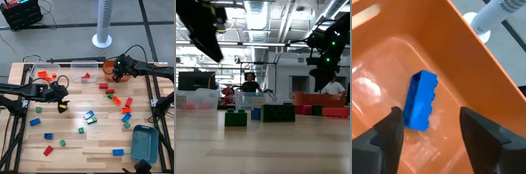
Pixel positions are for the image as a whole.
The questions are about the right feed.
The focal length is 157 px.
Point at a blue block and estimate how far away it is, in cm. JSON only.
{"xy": [421, 98], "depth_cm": 17.2}
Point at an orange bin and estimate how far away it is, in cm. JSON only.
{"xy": [486, 62], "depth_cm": 16.1}
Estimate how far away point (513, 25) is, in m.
1.515
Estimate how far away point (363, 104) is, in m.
0.180
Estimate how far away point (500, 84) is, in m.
0.167
